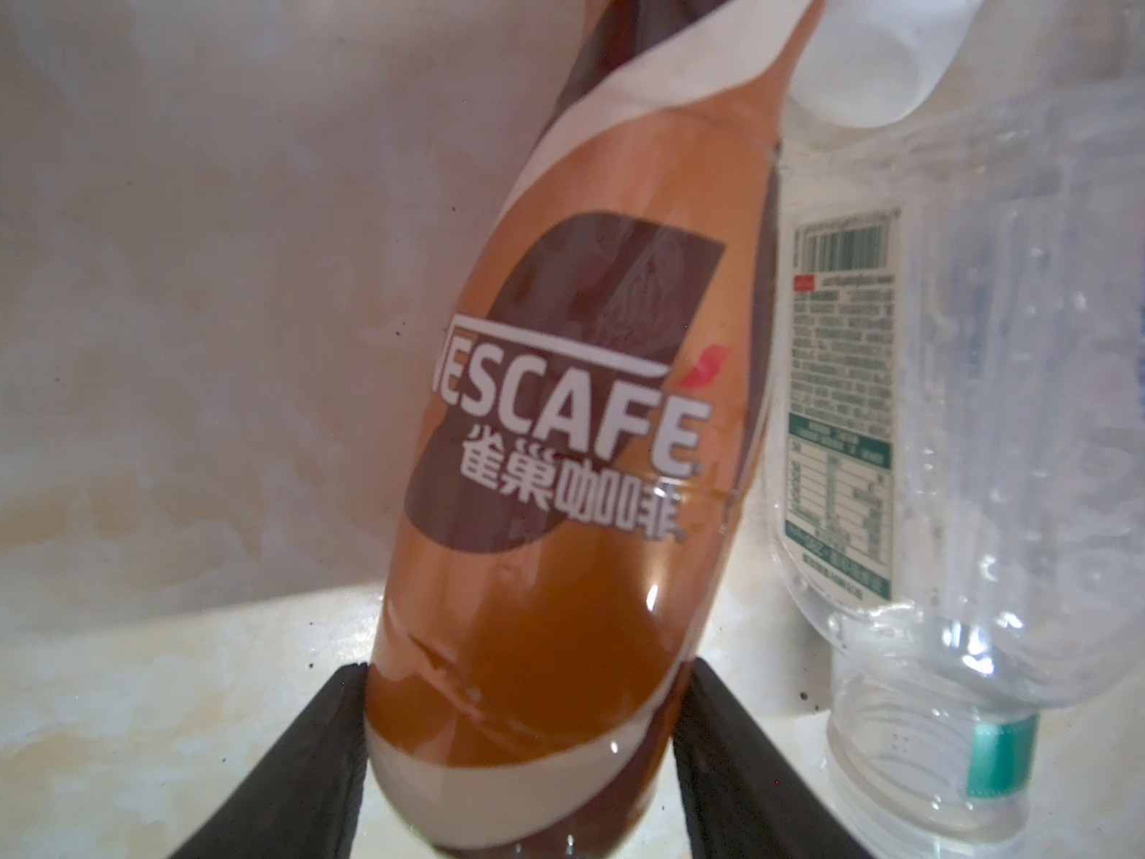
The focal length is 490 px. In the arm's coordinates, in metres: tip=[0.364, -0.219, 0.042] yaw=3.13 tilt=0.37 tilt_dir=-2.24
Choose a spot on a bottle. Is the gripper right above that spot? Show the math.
Bottle: at (587, 451)
Where the gripper would land: (513, 692)
Offset right in the image: about 0.002 m
Offset up in the image: about 0.052 m
Image right, in the arm's axes = (cos(yaw), sin(yaw)) = (cos(3.13), sin(3.13)) = (-1.000, 0.012)
Image up, in the arm's axes = (-sin(yaw), cos(yaw)) = (-0.012, -1.000)
Move = offset right * image right + offset up * image up = 0.002 * (-1.000, 0.012) + 0.052 * (-0.012, -1.000) = (-0.003, -0.052) m
Goal = tip + move = (0.364, -0.219) + (-0.003, -0.052) = (0.361, -0.271) m
Length of the move = sqrt((-0.003)^2 + (-0.052)^2) = 0.052 m
Lined up (within 0.02 m)? 0.052 >= 0.02, so no
